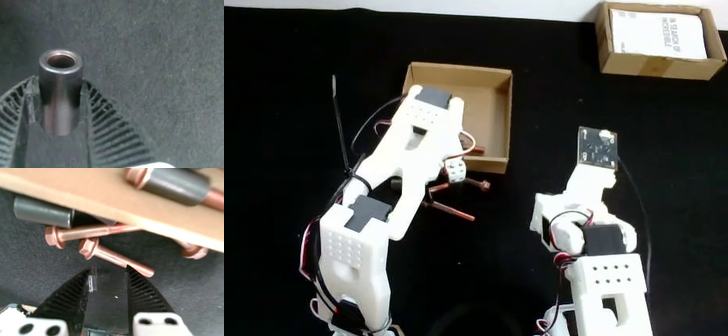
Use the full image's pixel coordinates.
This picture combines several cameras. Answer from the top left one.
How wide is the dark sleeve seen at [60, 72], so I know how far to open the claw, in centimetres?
1.7 centimetres

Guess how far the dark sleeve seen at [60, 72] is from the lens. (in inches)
4.7 inches

